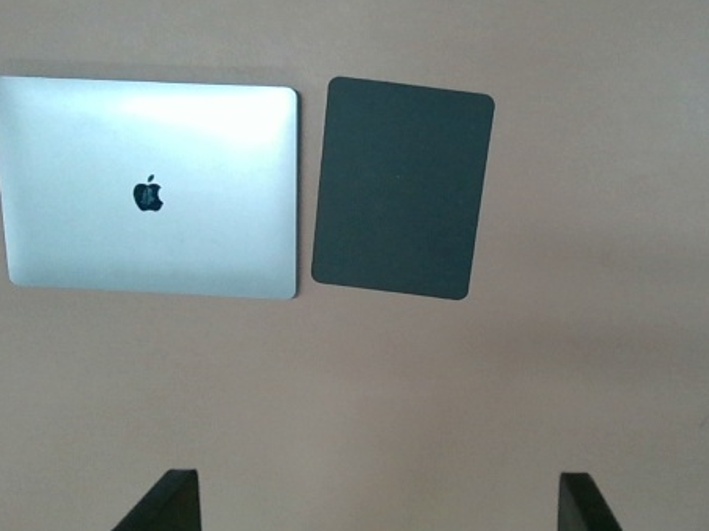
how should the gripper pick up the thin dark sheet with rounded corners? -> pinch it gently by an edge
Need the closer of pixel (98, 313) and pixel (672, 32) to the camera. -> pixel (672, 32)
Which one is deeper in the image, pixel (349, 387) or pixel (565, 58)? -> pixel (349, 387)
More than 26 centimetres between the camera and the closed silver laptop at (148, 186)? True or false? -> true
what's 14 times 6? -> 84
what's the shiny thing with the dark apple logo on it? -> a closed laptop
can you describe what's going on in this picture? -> a closed silver laptop lies on a plain beige surface, with a thin dark rectangular pad just to its right. two dark gripper fingers poke in at the bottom edge. the rest of the surface is empty.
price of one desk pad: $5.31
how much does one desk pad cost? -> $5.31
